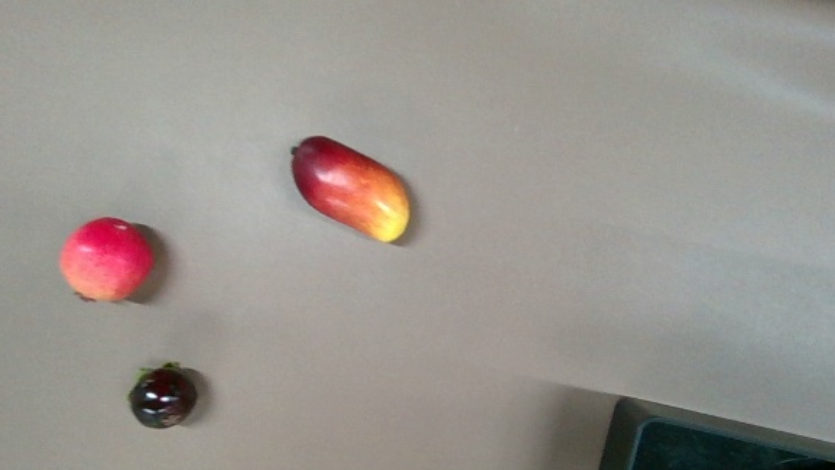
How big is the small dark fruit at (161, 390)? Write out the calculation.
True size ≈ 5.9 cm
Opposite edges: (155, 368), (171, 426)
Size in the image = sqrt((171 - 155)^2 + (426 - 368)^2) = 60 px
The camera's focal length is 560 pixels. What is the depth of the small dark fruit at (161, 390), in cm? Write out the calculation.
Distance = focal length * true size / size in the image = 560 * 5.9 / 60 = 55.1 cm
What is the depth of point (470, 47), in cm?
51.5
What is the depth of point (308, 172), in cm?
49.2
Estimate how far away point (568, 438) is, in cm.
53.6
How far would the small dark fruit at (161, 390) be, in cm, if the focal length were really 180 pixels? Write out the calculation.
Distance = focal length * true size / size in the image = 180 * 5.9 / 60 = 17.7 cm
